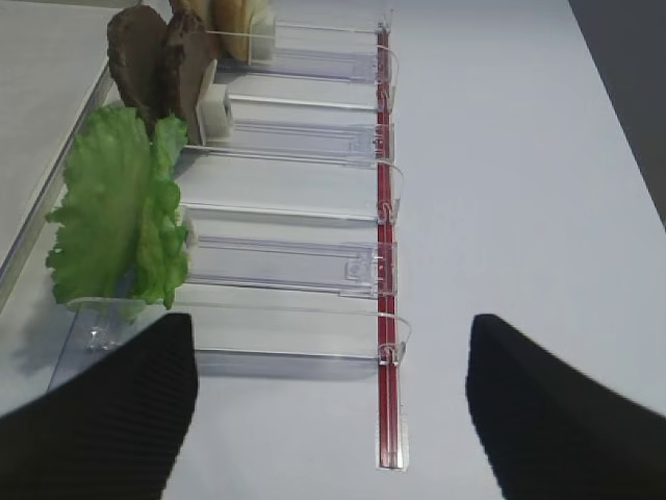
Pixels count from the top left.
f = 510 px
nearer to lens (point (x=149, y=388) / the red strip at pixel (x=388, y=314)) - Point (x=149, y=388)
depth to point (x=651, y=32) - 70.8 centimeters
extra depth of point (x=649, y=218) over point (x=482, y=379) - 26.9 centimeters
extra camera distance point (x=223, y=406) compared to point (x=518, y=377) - 18.1 centimeters
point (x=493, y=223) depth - 36.5 centimeters
